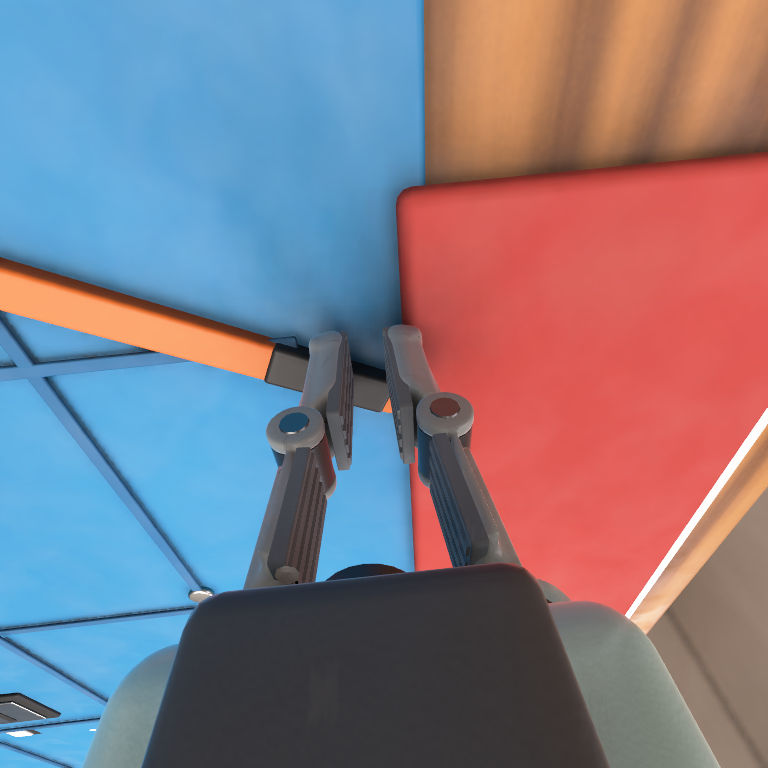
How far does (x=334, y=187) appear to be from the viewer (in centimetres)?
12.0

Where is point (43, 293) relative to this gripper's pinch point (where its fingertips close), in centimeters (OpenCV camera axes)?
(-10.3, -2.7, -1.1)

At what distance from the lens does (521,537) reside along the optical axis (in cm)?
23.4

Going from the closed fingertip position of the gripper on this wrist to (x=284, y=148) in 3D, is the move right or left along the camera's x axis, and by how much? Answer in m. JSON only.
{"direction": "left", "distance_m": 0.023}

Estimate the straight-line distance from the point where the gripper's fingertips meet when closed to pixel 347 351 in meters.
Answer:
0.012

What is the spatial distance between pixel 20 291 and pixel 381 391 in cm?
12.3

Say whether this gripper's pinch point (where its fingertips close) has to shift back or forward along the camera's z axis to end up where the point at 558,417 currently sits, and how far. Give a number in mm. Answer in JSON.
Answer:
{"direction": "forward", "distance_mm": 40}

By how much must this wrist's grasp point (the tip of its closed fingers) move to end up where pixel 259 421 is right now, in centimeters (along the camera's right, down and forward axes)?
(-5.0, 1.8, 3.8)

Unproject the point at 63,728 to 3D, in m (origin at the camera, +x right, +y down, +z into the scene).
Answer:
(-0.326, 0.350, 0.402)

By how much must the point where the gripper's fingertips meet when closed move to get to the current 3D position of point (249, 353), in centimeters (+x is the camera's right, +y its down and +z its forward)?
(-4.4, -1.0, 0.9)

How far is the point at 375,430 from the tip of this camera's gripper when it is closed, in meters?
0.052

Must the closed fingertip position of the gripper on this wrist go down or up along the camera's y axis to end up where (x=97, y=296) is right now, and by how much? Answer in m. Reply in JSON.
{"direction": "up", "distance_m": 0.027}

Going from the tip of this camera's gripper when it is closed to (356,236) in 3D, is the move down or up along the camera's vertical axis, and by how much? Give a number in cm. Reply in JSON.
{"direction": "up", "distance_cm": 4.7}

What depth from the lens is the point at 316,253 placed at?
0.432ft

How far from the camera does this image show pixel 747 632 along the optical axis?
5.391 feet

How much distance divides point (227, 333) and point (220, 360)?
11 mm

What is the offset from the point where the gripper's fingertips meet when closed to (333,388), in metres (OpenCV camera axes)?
(-0.010, 0.003, -0.022)

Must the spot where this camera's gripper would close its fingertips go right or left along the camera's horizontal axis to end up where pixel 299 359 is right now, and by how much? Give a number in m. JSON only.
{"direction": "left", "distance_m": 0.026}

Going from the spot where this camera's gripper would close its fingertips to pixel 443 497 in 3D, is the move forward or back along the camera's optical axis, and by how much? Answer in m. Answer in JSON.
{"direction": "back", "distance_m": 0.045}
